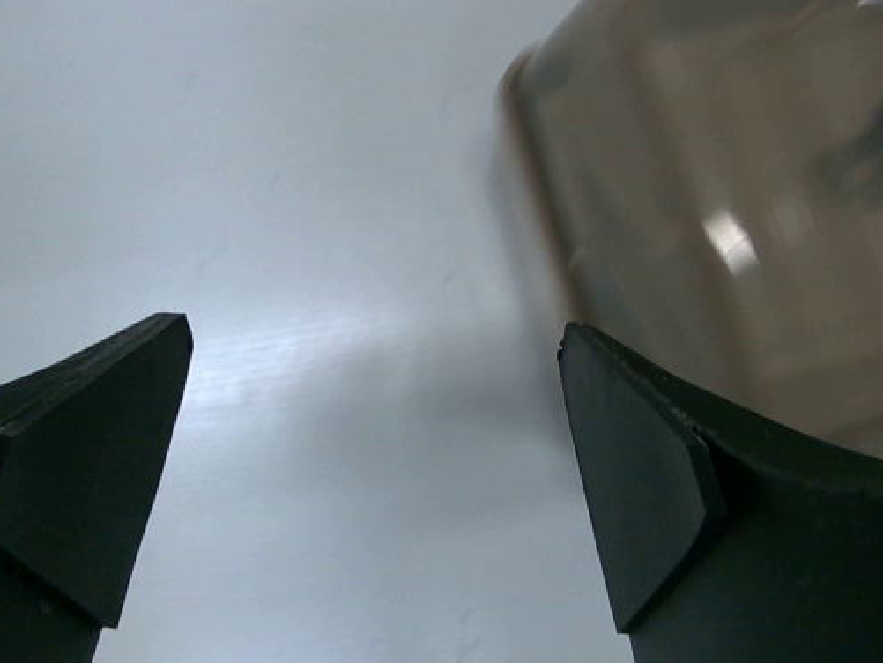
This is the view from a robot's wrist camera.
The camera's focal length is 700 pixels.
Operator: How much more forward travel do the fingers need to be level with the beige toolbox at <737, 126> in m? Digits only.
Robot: 0.243
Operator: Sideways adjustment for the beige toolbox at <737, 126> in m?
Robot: 0.208 right
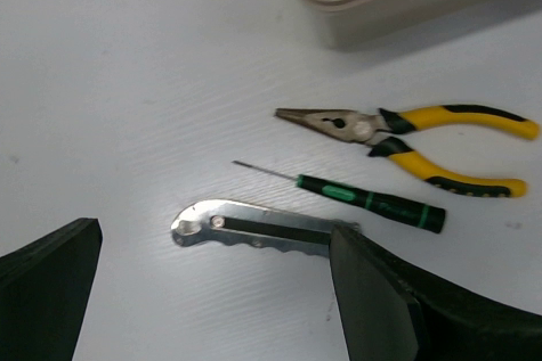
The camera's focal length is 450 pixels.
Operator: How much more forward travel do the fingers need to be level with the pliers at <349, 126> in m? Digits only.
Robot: 0.140
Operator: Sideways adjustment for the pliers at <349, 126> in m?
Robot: 0.086 right
